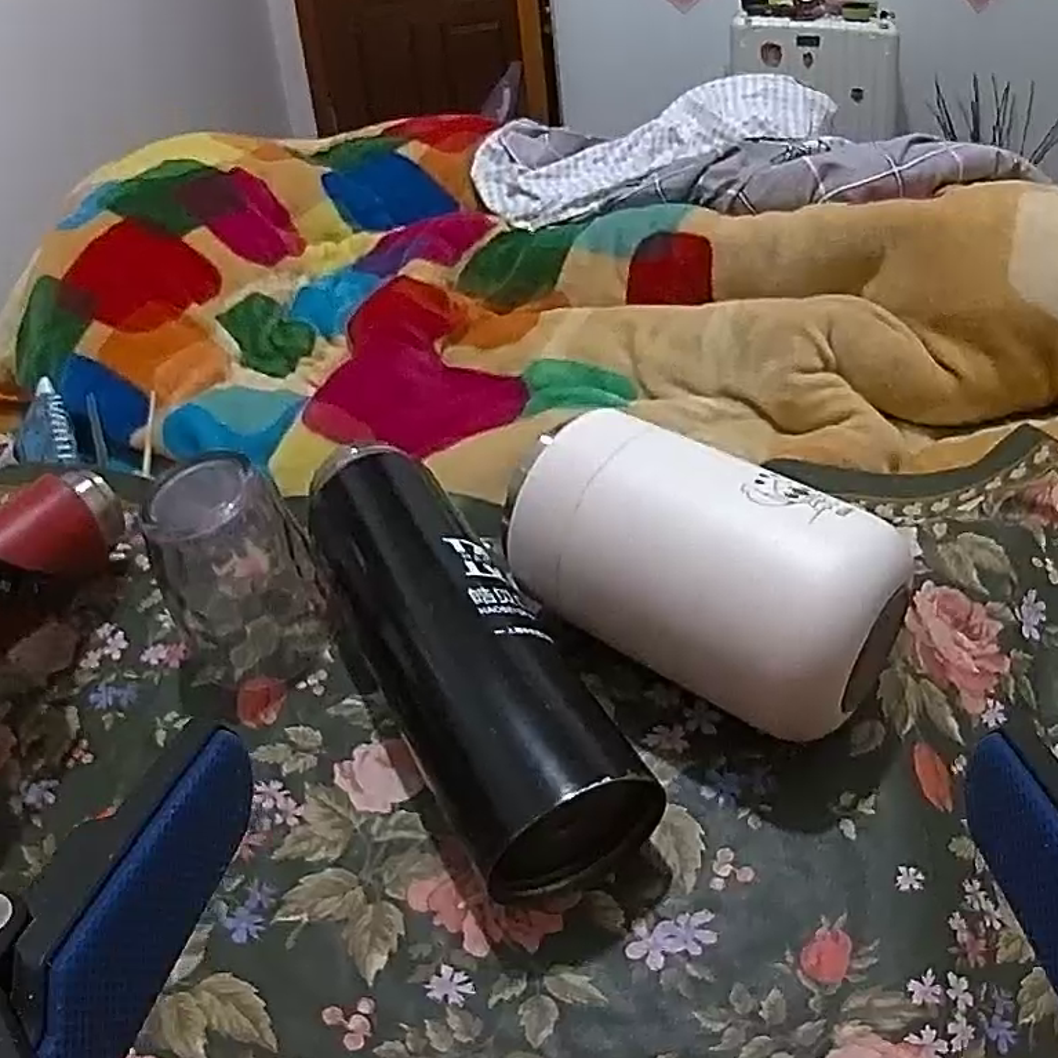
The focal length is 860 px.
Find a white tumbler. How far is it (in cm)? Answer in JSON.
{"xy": [752, 588], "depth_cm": 26.6}
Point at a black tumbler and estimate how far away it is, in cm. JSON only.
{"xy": [545, 793], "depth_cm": 23.0}
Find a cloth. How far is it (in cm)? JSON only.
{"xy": [538, 171], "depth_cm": 99.9}
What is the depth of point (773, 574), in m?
0.264
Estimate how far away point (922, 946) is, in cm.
23.6
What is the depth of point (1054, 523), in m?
0.429
